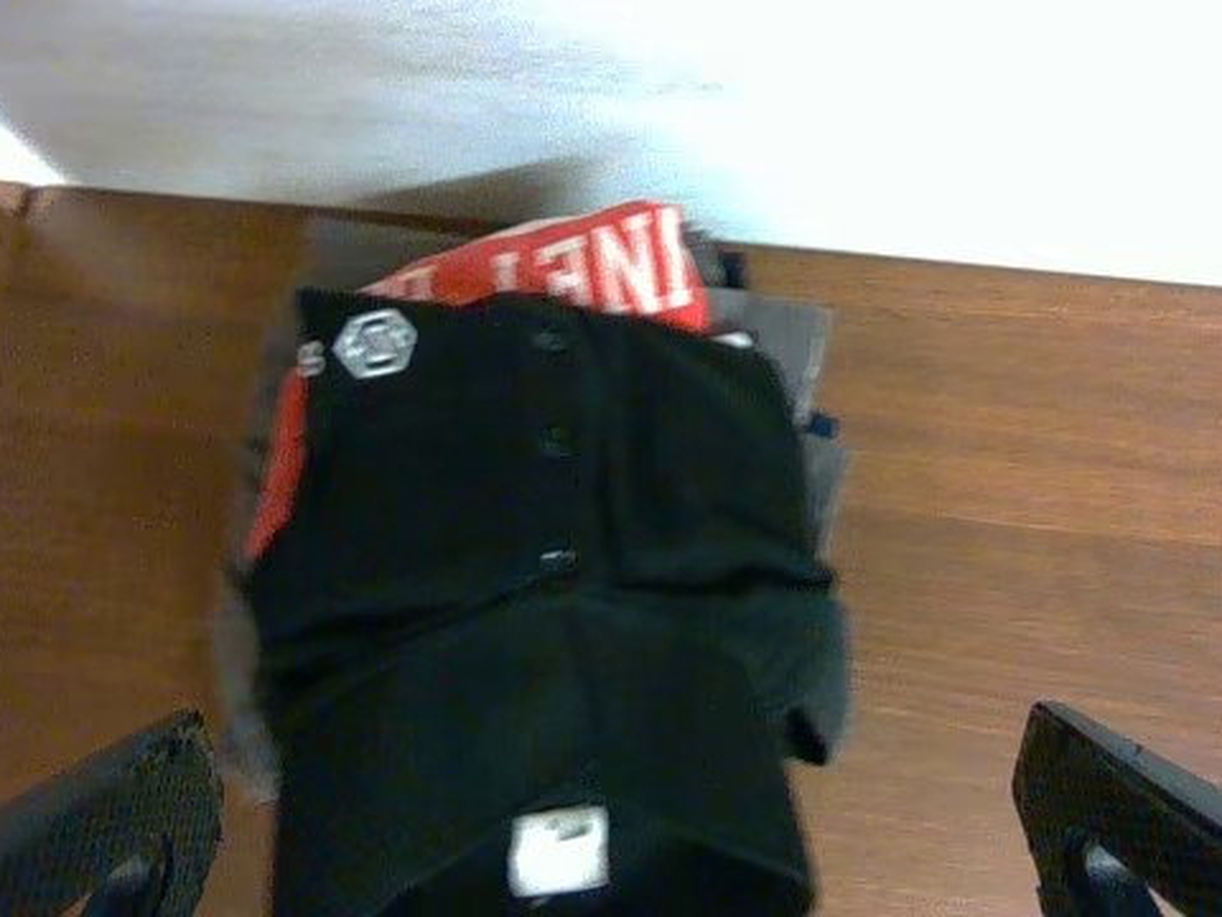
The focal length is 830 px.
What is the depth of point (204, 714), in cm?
41.2
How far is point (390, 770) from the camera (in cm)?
23.8
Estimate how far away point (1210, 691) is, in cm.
39.8
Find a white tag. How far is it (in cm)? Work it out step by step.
Position in the image: (561, 839)
Edges: (510, 852), (607, 852)
Apparent size = 607 - 510 = 97 px
True size ~ 3.2 cm
Depth = focal length * true size / apparent size = 830 * 3.2 / 97 = 27.4 cm
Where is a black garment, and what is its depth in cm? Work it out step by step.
Position in the image: (551, 615)
Edges: (253, 602), (833, 602)
Apparent size = 833 - 253 = 580 px
True size ~ 19.8 cm
Depth = focal length * true size / apparent size = 830 * 19.8 / 580 = 28.3 cm
